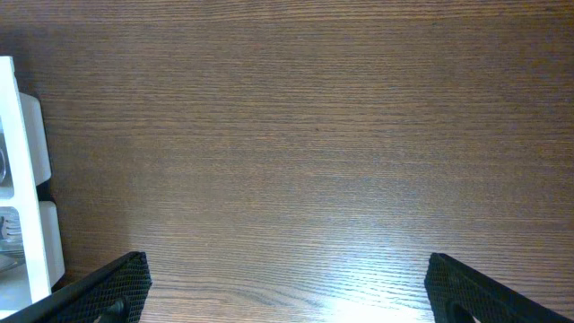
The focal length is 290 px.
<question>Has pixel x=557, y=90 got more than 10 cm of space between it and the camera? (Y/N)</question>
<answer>Y</answer>
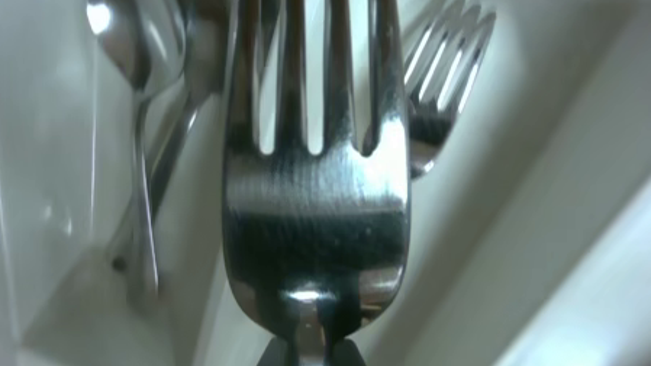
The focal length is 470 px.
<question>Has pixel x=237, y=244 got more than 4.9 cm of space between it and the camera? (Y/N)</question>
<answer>Y</answer>
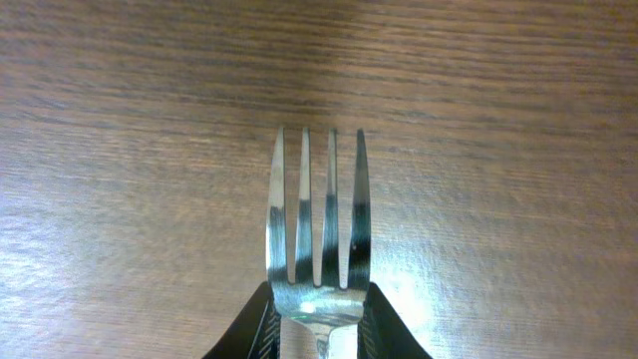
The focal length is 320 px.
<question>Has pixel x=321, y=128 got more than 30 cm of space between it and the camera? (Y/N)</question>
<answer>N</answer>
